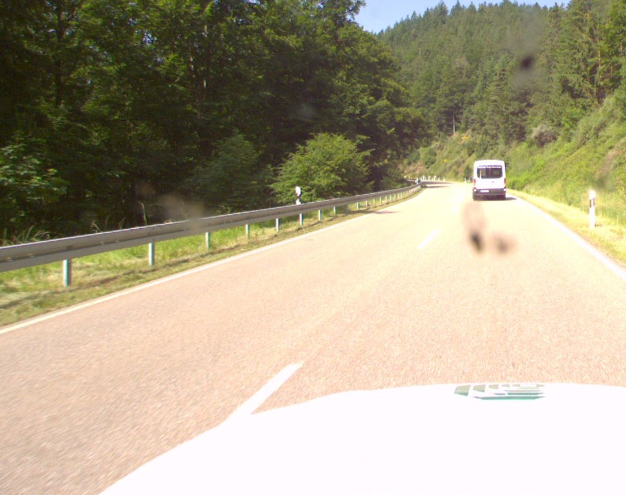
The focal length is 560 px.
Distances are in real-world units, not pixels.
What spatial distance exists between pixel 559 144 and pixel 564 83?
8.77 m

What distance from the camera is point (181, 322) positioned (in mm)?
6921

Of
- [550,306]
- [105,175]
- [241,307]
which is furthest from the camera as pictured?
[105,175]

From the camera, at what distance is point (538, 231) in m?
13.9

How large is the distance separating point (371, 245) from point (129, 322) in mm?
6747

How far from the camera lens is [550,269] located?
8.33 meters

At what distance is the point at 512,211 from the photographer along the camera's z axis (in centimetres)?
2230

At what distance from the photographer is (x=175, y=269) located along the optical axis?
36.6 feet

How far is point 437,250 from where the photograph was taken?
11.4m

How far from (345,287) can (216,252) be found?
222 inches

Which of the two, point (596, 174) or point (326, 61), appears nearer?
point (596, 174)

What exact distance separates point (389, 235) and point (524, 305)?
8.76 m

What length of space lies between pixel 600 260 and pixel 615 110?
122 feet

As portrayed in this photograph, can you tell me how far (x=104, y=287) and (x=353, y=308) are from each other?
430 cm

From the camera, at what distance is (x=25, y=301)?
8.63 m

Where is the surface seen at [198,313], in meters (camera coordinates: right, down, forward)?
(-1.19, 0.72, 7.39)

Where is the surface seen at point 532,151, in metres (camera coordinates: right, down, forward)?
(29.92, -12.68, 72.04)

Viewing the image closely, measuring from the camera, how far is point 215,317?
280 inches

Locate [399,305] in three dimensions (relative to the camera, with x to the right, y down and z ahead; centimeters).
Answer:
(105, 70, 684)

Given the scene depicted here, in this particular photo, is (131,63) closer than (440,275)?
No

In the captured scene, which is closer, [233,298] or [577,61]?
[233,298]

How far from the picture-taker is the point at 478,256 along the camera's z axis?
1014cm

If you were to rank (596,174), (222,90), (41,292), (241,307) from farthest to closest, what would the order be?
(222,90), (596,174), (41,292), (241,307)
